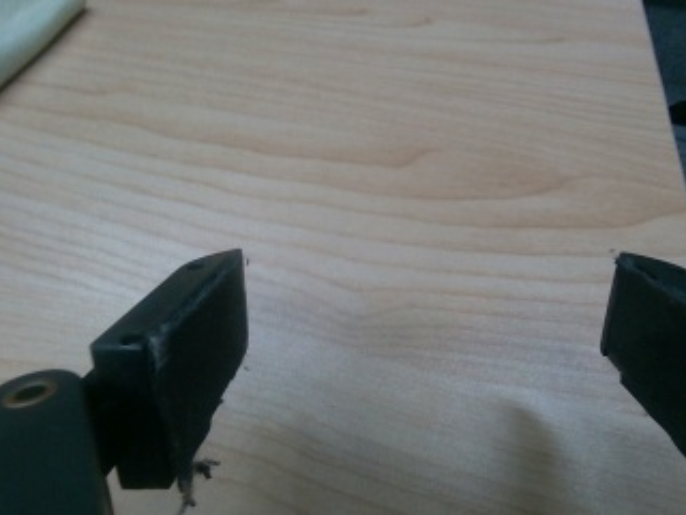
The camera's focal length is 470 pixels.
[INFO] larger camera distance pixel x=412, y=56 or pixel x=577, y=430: Pixel x=412, y=56.
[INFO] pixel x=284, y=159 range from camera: 17.2 cm.
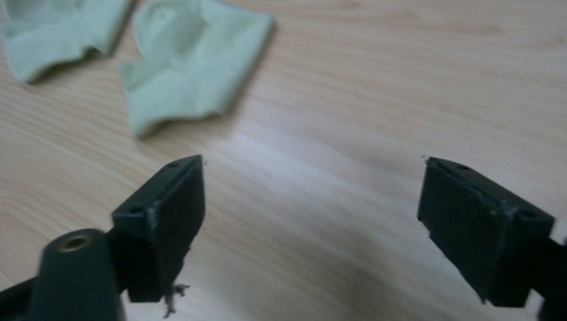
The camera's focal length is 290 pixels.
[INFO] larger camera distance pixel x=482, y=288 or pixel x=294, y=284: Pixel x=294, y=284.
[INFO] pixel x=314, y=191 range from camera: 14.2 cm.
